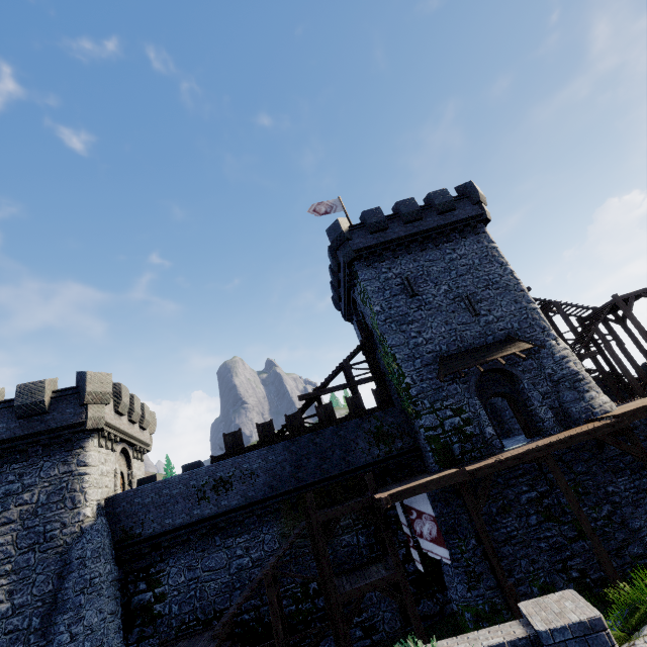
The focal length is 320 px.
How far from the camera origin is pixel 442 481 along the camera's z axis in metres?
14.0

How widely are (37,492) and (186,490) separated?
6940 millimetres

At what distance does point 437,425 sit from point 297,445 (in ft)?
26.5

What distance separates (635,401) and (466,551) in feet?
43.3

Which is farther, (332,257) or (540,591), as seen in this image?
(332,257)

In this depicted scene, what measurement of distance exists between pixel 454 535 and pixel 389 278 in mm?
14540

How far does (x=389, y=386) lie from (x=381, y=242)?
33.0ft

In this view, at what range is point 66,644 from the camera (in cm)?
1350

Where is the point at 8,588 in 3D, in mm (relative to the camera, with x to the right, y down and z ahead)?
(-14016, 11811, 14398)

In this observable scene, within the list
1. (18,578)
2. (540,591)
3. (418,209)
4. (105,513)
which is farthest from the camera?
(418,209)

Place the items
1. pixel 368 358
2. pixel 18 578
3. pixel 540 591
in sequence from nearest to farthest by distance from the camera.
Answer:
pixel 540 591, pixel 18 578, pixel 368 358

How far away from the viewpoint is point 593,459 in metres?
16.2

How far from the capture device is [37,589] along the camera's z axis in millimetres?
14555

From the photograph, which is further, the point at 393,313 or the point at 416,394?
the point at 393,313

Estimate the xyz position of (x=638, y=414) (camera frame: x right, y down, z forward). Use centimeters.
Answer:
(1431, 416, 1470)

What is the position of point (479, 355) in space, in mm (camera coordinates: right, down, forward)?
(9068, 1849, 18781)

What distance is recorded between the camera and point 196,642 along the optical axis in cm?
1371

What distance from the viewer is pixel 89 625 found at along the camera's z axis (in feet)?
45.9

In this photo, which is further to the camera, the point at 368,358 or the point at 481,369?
the point at 368,358

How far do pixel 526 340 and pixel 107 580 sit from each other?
25.3m

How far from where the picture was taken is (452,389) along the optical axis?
18.5 metres

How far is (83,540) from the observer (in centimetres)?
1556

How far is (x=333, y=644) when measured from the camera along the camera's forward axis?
1580 centimetres
